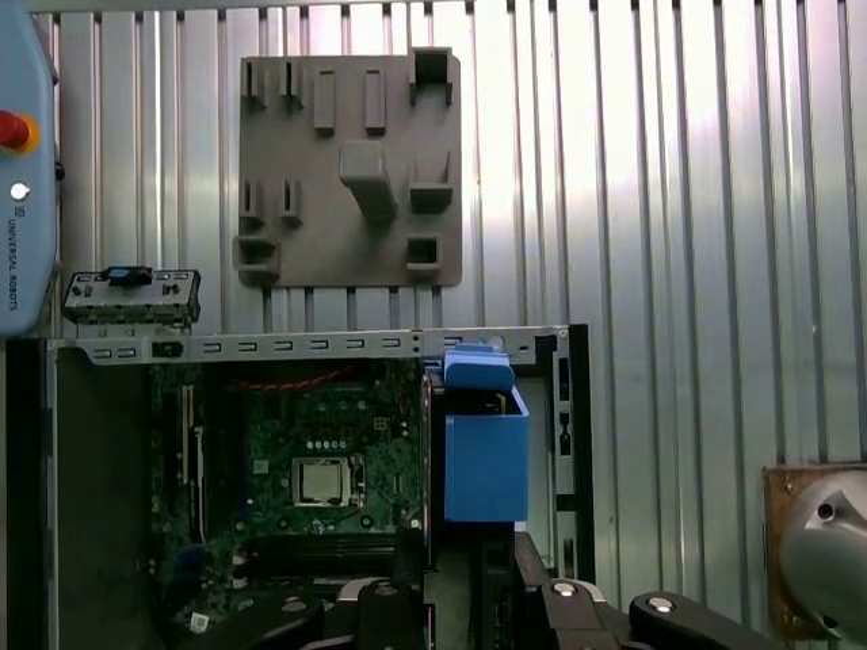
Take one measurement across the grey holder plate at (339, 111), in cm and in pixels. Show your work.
Actual size ≈ 21.2 cm
Edges: (348, 57), (348, 285)
Size in pixels = 285 - 57 = 228 px
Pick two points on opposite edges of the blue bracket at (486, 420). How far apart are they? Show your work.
Actual size ≈ 4.5 cm
Edges: (485, 345), (488, 521)
Size in pixels = √((488 - 485)² + (521 - 345)²) = 176 px
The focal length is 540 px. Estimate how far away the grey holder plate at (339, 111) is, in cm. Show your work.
Depth = focal length × actual size / size in pixels = 540 × 21.2 / 228 = 50.2 cm
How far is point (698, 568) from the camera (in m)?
0.494
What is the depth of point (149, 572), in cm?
47.0
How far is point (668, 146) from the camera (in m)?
0.507
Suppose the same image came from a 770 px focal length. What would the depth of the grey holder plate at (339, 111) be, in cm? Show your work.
Depth = focal length × actual size / size in pixels = 770 × 21.2 / 228 = 71.6 cm
